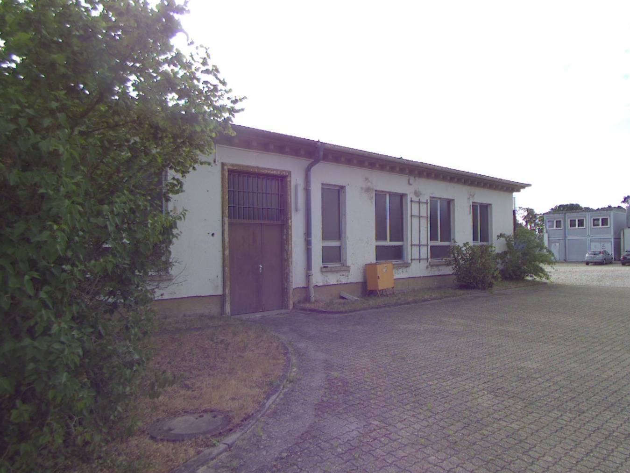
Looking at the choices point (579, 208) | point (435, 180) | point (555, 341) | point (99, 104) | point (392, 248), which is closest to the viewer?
point (99, 104)

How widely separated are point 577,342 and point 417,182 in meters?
9.07

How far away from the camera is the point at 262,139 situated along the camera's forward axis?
10895mm

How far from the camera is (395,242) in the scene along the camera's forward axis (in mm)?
15199

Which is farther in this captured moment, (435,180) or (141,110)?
(435,180)

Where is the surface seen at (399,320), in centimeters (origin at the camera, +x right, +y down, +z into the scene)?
(179, 171, 968)

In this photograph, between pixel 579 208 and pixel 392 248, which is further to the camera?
pixel 579 208

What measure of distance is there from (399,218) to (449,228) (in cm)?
293

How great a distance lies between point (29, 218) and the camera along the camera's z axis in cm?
282

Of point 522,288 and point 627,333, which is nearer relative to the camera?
point 627,333

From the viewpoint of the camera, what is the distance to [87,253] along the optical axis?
402 centimetres

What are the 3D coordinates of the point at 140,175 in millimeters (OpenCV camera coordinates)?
(-2188, -734, 5770)

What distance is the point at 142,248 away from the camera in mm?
3823

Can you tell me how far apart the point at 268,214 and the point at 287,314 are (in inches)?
129

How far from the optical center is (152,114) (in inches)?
156

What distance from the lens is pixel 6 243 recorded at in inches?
110

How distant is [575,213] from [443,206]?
45280mm

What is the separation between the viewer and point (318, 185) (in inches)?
498

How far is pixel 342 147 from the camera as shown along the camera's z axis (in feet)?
40.5

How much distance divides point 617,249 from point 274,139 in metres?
53.3

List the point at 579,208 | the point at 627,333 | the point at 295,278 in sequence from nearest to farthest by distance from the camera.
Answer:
1. the point at 627,333
2. the point at 295,278
3. the point at 579,208

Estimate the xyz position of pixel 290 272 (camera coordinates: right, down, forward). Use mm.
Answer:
(-631, 893, 11838)

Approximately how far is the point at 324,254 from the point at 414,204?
3.66 meters
